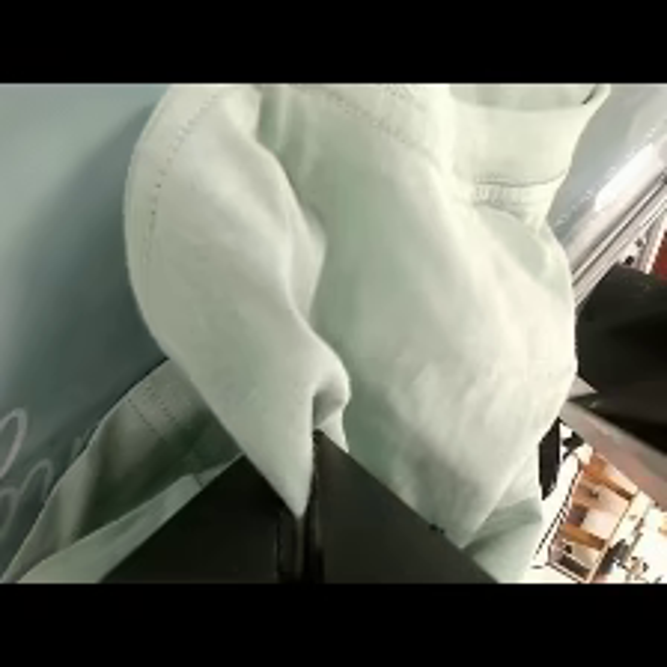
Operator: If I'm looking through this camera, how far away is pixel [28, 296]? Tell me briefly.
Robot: The distance between the lens and pixel [28, 296] is 16.1 cm.
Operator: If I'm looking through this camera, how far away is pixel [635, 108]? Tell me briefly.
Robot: The distance between the lens and pixel [635, 108] is 45.2 cm.
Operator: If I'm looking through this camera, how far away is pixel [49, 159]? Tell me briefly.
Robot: The distance between the lens and pixel [49, 159] is 14.9 cm.
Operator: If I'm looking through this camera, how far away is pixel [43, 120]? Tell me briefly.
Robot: The distance between the lens and pixel [43, 120] is 14.4 cm.
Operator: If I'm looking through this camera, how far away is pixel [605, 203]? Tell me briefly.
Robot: The distance between the lens and pixel [605, 203] is 49.8 cm.
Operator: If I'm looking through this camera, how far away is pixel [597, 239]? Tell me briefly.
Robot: The distance between the lens and pixel [597, 239] is 51.5 cm.
